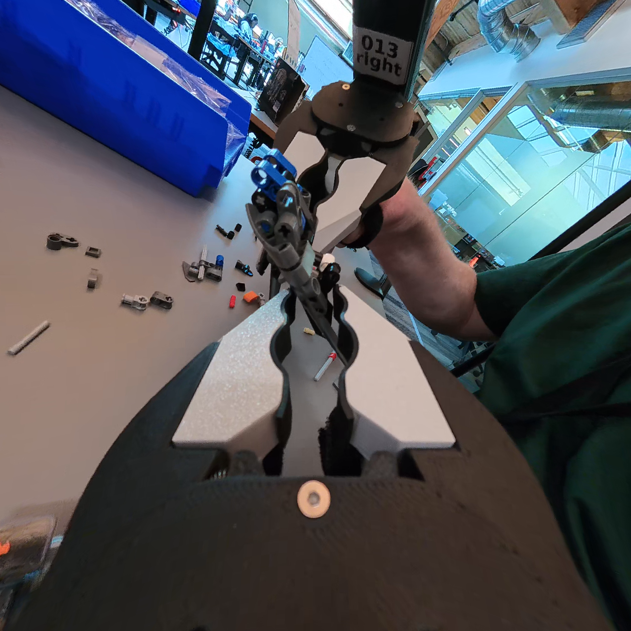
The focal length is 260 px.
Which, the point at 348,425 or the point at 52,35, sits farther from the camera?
the point at 52,35

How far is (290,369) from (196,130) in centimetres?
27.6

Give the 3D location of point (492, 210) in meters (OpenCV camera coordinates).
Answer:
(2.483, -1.471, 3.708)

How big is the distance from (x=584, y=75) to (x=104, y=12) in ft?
12.88

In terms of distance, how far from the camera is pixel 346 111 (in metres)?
0.18

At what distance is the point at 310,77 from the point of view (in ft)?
15.16

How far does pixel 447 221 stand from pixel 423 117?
3072 millimetres

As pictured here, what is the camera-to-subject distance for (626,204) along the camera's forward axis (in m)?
0.51

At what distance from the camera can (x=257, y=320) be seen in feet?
0.34

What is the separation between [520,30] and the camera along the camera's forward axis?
3.25 metres

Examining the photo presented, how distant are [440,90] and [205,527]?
22.677 ft

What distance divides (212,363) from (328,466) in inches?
6.26

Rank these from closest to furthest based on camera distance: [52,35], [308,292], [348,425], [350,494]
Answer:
[350,494]
[348,425]
[308,292]
[52,35]

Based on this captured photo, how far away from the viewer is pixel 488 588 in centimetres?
3.9

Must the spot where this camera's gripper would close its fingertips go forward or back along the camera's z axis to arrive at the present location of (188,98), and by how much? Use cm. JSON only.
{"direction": "forward", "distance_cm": 11.5}

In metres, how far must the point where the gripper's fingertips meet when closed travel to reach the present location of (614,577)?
0.27

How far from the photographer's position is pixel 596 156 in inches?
123.89

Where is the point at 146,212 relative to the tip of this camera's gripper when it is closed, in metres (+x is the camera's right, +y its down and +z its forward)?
(-0.173, -0.089, 0.118)

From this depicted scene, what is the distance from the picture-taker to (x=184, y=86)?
389 mm

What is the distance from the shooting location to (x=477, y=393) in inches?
12.64

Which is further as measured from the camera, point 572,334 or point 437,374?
point 572,334

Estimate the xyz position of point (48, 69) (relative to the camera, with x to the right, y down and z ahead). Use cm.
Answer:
(-25.4, -23.5, 25.3)

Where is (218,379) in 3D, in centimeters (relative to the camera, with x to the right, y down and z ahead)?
(-2.9, 1.9, 7.9)

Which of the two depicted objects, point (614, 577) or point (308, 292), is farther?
point (614, 577)

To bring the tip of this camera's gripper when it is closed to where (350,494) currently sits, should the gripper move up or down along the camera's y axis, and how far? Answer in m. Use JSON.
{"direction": "down", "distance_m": 0.049}

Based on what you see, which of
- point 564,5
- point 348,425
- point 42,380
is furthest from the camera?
point 564,5

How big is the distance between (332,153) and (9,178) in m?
0.25
